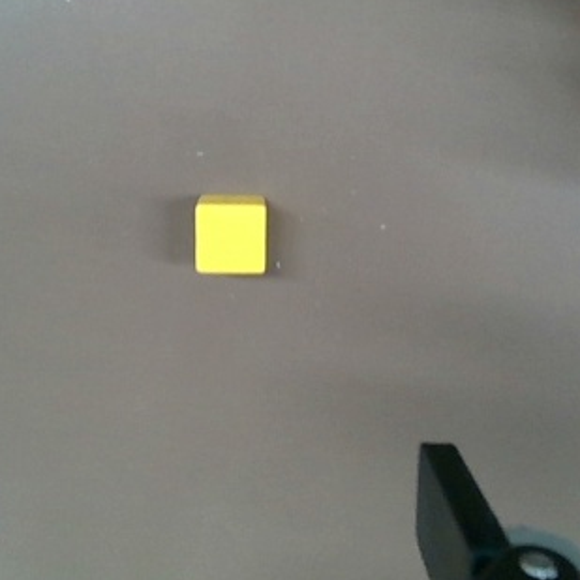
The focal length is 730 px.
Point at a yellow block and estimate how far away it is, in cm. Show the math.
Pixel: (231, 222)
Edge pixels: (230, 196), (230, 273)
Size in the image = 273 − 196 = 77 px
Actual size ≈ 5.6 cm
Distance from the camera = focal length × actual size / size in the image = 730 × 5.6 / 77 = 53.1 cm
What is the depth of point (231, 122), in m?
0.550
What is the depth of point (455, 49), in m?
0.540
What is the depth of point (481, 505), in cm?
12.0
